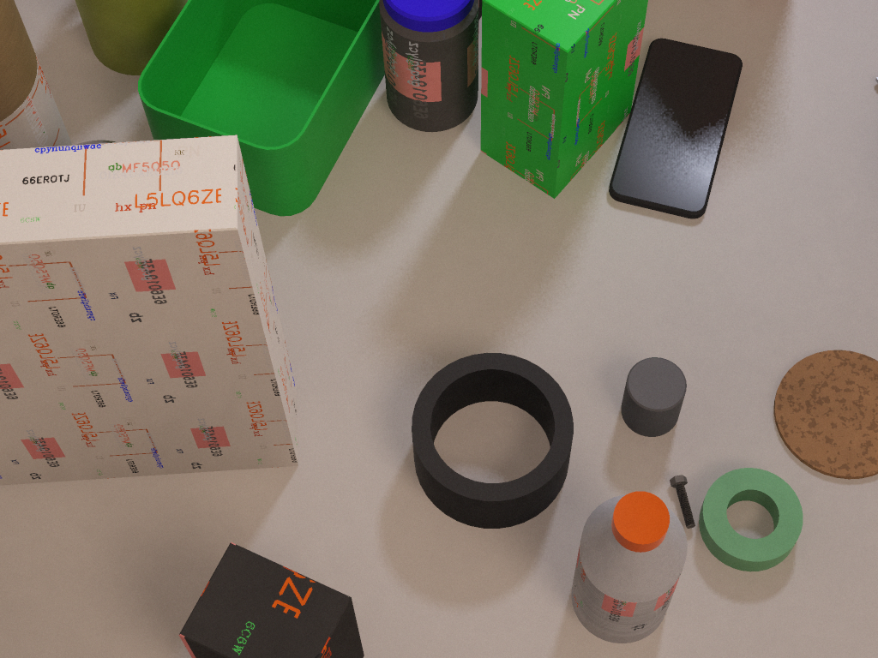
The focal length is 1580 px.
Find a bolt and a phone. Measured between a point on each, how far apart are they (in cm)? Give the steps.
Bolt: at (683, 499), depth ≈ 98.5 cm
Phone: at (676, 128), depth ≈ 110.9 cm
Gap in the image plane ≈ 24.7 cm
Depth gap = 110.9 − 98.5 = 12.4 cm
Straight-line distance = √(gap in the image plane² + depth gap²) = √(24.7² + 12.4²) = 27.6 cm
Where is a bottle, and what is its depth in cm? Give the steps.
Pixel: (628, 567)
Edge pixels: (578, 557), (679, 577)
Size in pixels = √((679 − 578)² + (577 − 557)²) = 103 px
Physical size ≈ 5.6 cm
Distance from the camera = focal length × physical size ÷ size in pixels = 1580 × 5.6 ÷ 103 = 85.9 cm
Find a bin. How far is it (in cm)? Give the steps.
Pixel: (268, 86)
Edge pixels: (173, 24), (355, 126)
Size in pixels = √((355 − 173)² + (126 − 24)²) = 209 px
Physical size ≈ 14.3 cm
Distance from the camera = focal length × physical size ÷ size in pixels = 1580 × 14.3 ÷ 209 = 108.1 cm
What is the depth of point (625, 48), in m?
1.031
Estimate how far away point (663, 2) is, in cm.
117.0
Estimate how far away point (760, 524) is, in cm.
98.4
